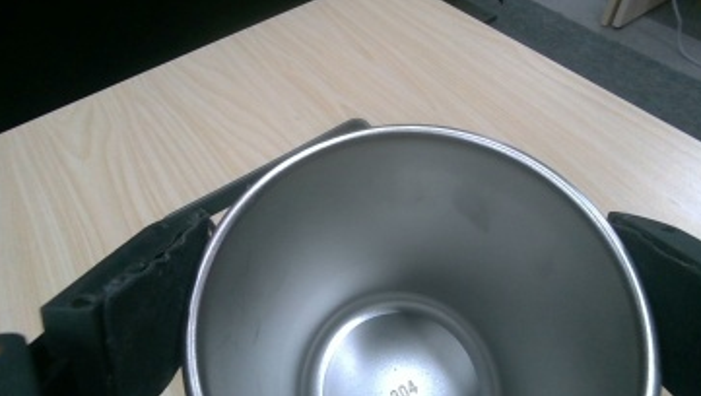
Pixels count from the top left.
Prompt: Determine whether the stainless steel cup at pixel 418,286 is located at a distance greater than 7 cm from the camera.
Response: Yes.

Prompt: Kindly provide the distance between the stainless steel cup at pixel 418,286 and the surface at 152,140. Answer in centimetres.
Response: ~30.2 cm

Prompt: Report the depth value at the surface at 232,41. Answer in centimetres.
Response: Depth: 41.9 cm.

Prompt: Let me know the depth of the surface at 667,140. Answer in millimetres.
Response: The surface at 667,140 sits about 289 mm away.

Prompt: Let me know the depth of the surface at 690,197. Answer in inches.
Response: It's roughly 10.2 in from the lens.

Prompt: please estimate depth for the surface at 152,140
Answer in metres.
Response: Roughly 0.342 m.

